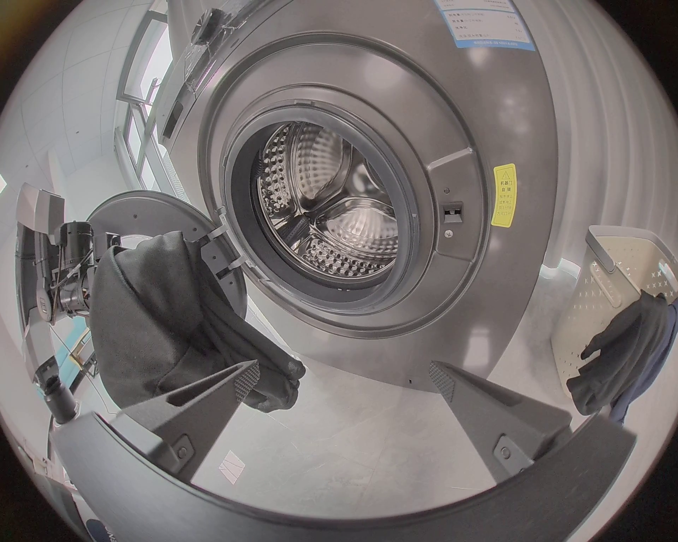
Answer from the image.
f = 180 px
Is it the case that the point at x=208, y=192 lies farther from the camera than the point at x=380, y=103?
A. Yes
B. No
A. Yes
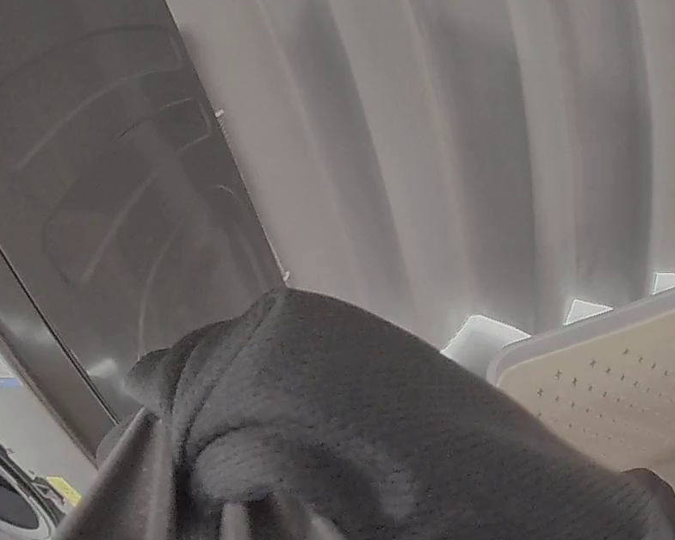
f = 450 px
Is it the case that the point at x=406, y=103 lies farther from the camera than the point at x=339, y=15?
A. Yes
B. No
A. Yes
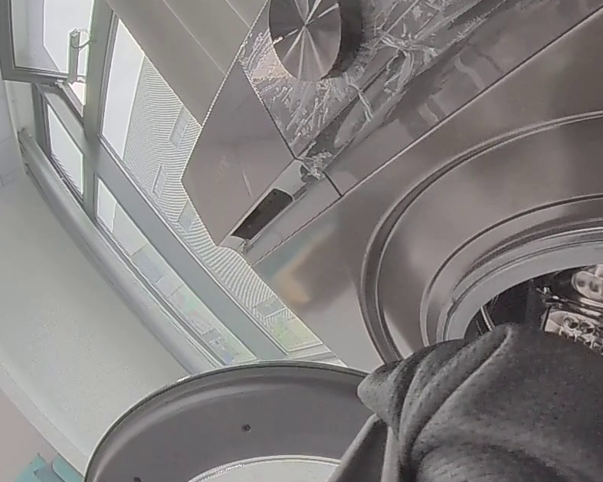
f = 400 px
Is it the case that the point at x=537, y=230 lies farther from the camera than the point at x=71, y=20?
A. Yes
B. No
B. No
